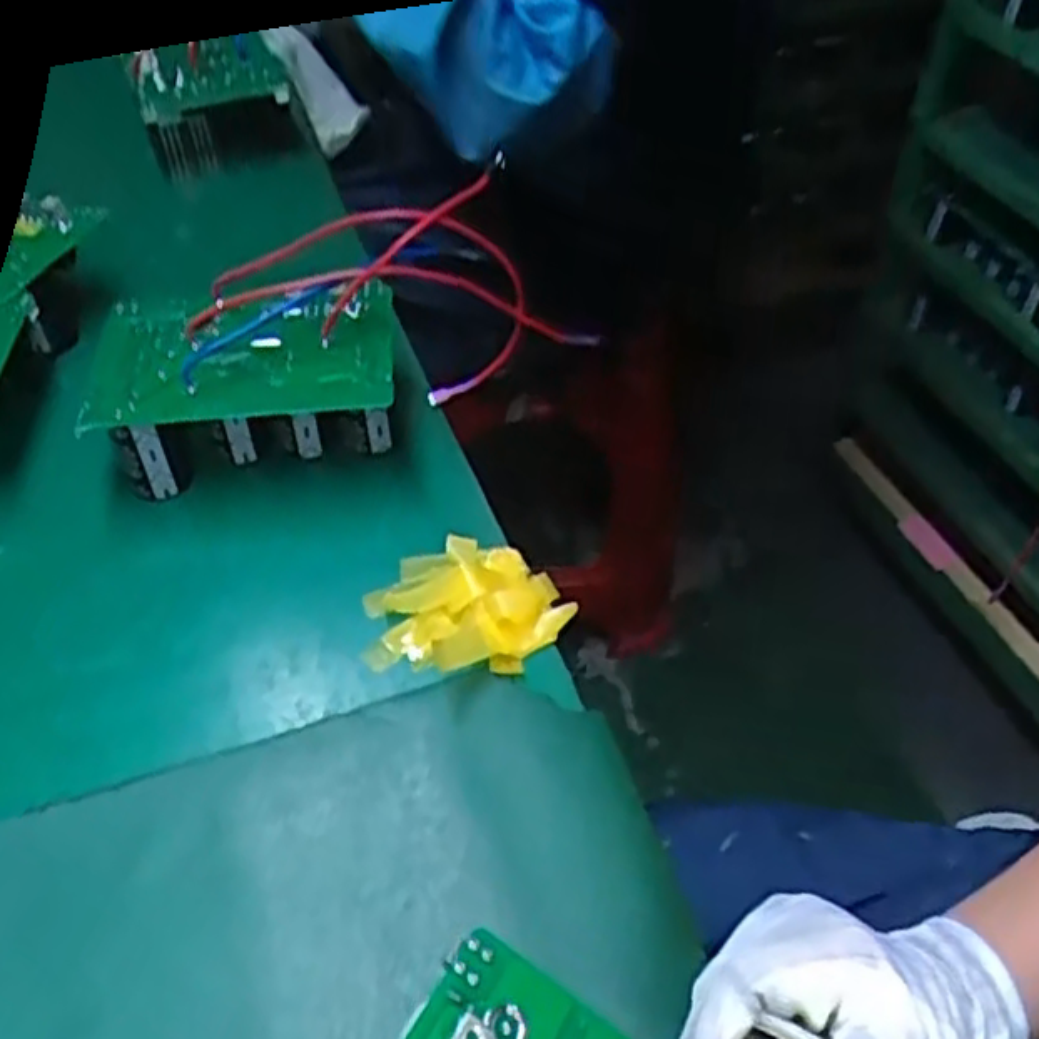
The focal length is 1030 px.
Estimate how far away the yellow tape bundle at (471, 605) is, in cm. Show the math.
Edge pixels: (362, 601), (578, 608)
Actual size: about 10.1 cm
Apparent size = sqrt((578 - 362)^2 + (608 - 601)^2) = 216 px
Distance = focal length * actual size / apparent size = 1030 * 10.1 / 216 = 48.2 cm
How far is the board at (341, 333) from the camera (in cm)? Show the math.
Edge pixels: (77, 434), (512, 263)
Actual size: about 25.0 cm
Apparent size = sqrt((512 - 77)^2 + (434 - 263)^2) = 467 px
Distance = focal length * actual size / apparent size = 1030 * 25.0 / 467 = 55.1 cm
